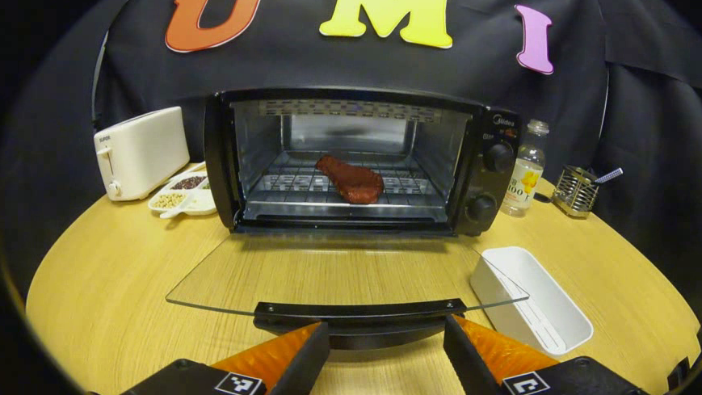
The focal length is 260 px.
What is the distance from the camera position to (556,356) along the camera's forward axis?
110mm

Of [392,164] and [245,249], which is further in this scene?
[392,164]

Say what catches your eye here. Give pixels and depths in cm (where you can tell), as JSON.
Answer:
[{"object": "white tray", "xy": [534, 298], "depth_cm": 20.3}, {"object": "wire holder", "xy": [577, 191]}, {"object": "small clear bottle", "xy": [526, 169]}, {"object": "wire rack", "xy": [296, 185]}, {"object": "white divided dish", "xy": [190, 188], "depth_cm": 40.9}, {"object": "door handle", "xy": [360, 312], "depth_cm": 15.0}]

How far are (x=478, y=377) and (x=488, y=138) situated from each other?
0.248 m

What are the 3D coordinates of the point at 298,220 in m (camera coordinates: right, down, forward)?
(-0.063, 0.031, 0.301)

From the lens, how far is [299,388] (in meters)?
0.082

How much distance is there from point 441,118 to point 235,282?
0.300 metres

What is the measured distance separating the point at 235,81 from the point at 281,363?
0.662 metres

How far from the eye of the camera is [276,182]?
359mm

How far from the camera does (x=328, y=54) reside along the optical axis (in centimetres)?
53.6

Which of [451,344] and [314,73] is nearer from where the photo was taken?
[451,344]

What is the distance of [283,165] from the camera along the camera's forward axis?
0.413 meters

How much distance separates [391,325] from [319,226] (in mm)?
175

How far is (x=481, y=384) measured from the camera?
2.60 inches

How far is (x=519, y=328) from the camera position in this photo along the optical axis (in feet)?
0.501

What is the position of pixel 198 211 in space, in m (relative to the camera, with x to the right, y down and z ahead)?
(-0.236, 0.019, 0.346)

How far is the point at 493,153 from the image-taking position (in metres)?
0.241

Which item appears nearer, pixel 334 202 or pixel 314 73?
pixel 334 202
